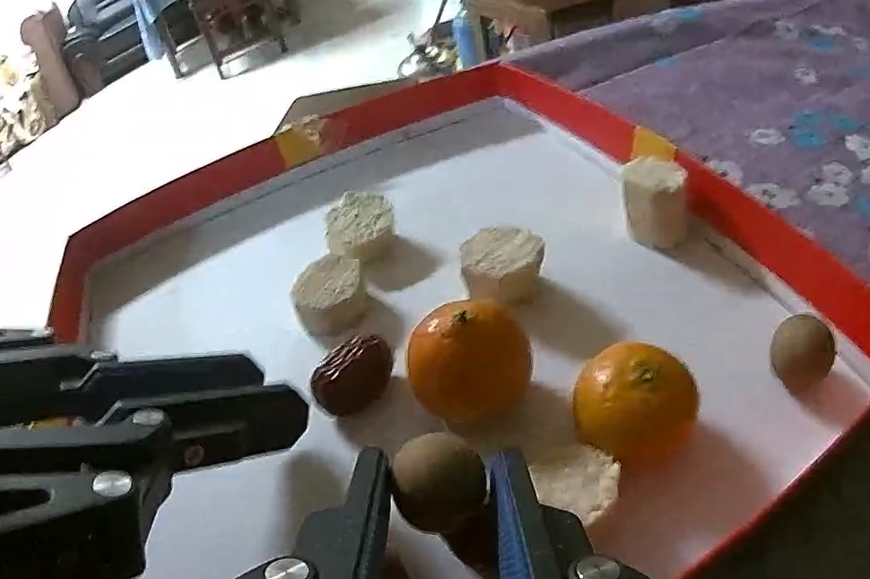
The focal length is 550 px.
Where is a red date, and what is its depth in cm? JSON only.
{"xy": [350, 374], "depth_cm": 16.0}
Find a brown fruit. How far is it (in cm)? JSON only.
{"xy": [439, 479], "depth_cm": 11.1}
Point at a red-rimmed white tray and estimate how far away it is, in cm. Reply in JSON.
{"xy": [830, 264], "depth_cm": 14.6}
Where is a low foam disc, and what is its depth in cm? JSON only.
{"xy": [578, 484], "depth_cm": 12.6}
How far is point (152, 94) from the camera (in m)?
2.880
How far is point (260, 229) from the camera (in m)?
0.254
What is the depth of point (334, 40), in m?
2.670
